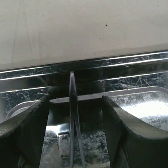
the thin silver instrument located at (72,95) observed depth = 151 mm
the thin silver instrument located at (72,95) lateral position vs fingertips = left 3 mm
